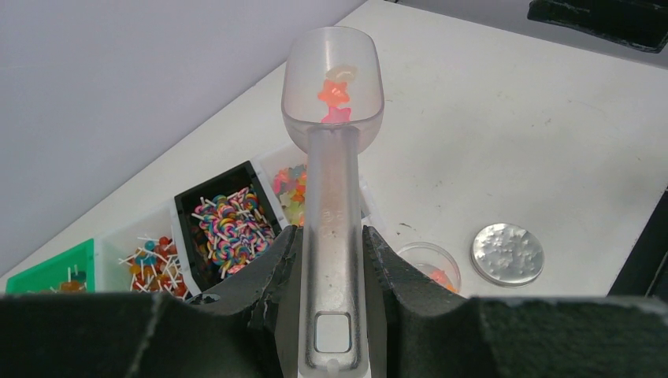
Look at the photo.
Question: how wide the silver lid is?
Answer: Best guess: 8.5 centimetres.

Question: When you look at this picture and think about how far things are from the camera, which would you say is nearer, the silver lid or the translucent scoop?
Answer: the translucent scoop

